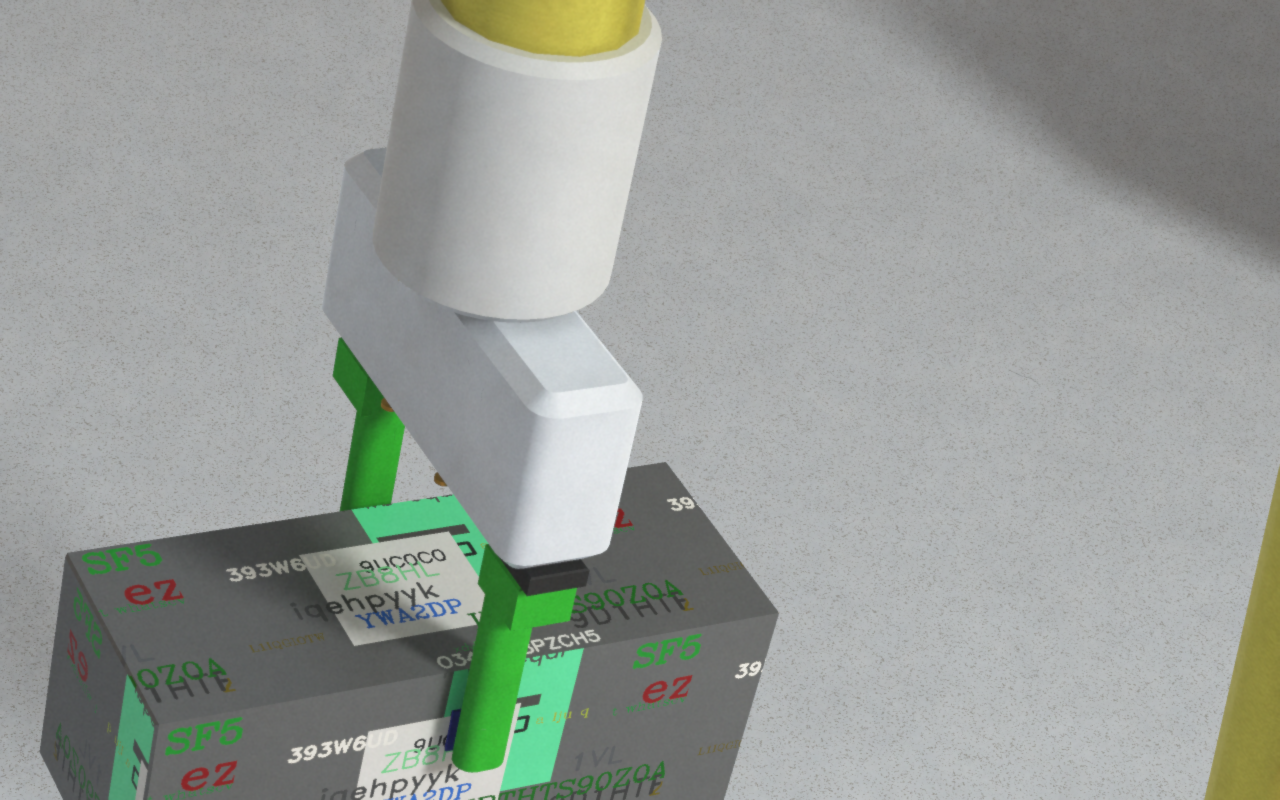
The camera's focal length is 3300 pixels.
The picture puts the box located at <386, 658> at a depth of 0.9m.
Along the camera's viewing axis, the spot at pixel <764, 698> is 1.4m out.
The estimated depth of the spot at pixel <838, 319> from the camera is 1.7m.
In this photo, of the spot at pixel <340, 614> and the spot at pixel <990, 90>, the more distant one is the spot at pixel <990, 90>.
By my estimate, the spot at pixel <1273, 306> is 1.8m from the camera.
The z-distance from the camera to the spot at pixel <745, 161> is 1.8m.
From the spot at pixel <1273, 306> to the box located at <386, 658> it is 1.0m.
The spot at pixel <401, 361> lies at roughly 0.9m from the camera.
